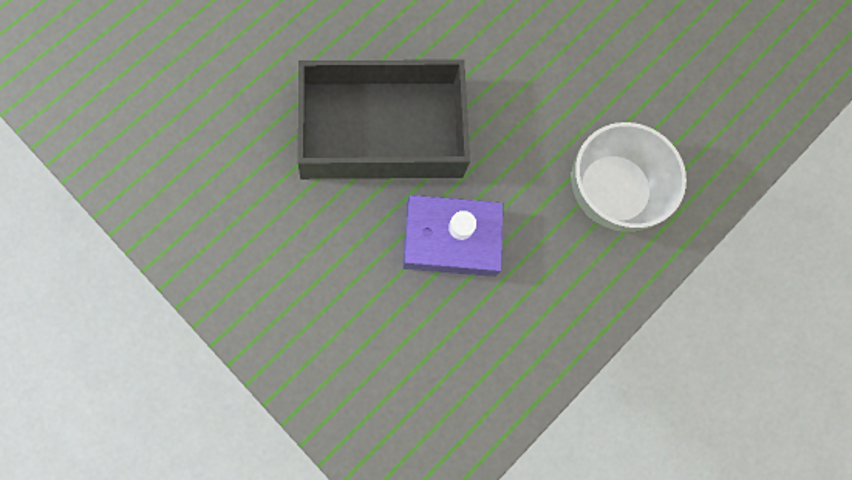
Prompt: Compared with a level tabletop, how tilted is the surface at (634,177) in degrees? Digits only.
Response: 1

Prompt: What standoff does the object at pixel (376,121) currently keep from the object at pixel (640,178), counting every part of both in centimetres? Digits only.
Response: 9.2

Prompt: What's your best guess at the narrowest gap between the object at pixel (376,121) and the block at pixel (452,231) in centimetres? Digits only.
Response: 2.4

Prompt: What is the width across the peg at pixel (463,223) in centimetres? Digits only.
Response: 2.2

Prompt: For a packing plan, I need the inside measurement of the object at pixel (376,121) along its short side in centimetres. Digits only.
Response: 8.9

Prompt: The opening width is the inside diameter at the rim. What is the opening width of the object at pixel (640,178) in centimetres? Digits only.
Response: 8.9

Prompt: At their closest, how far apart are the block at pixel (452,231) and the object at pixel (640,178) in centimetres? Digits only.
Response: 6.3

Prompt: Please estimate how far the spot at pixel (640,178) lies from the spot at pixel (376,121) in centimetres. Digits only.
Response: 25.0

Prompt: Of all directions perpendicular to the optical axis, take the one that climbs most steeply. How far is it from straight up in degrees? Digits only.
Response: 75

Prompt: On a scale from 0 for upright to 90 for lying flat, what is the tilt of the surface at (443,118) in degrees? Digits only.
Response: 90

